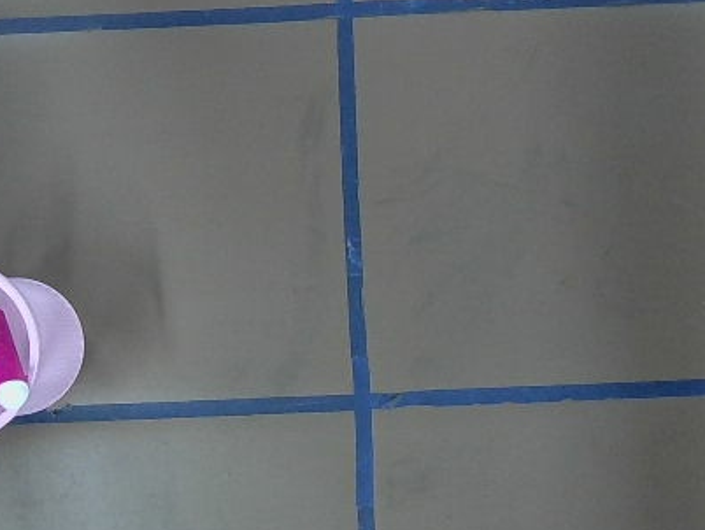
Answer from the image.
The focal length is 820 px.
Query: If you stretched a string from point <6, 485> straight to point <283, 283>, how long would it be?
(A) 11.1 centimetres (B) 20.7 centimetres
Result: B
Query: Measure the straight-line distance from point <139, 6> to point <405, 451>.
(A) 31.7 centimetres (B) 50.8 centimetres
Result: A
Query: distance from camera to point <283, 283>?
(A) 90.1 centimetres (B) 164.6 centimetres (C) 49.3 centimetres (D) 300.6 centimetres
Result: C
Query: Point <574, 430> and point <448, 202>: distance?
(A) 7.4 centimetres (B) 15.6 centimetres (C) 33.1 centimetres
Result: B
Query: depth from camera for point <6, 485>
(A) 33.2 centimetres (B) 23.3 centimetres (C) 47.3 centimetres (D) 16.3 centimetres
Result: C
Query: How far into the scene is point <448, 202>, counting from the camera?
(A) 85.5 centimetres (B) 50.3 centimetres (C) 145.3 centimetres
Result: B
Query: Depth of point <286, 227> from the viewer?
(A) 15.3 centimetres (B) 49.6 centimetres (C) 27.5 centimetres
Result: B
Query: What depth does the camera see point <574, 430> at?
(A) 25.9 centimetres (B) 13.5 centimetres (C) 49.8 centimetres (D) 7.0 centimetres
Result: C
